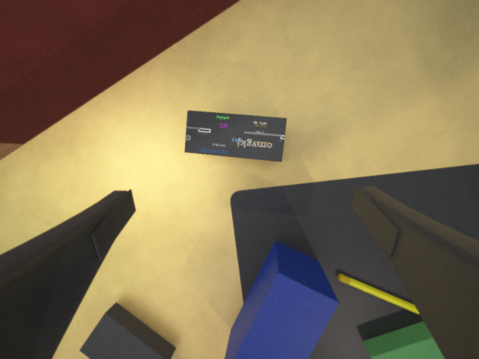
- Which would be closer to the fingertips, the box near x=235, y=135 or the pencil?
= box
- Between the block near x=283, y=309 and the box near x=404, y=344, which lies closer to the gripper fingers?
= block
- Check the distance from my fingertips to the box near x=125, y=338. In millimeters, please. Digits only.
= 293
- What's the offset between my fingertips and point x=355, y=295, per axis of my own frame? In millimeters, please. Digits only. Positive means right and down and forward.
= [+128, +187, +115]
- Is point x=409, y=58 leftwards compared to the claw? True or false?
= False
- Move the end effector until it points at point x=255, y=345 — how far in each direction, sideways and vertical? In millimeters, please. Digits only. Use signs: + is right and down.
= [+12, +168]
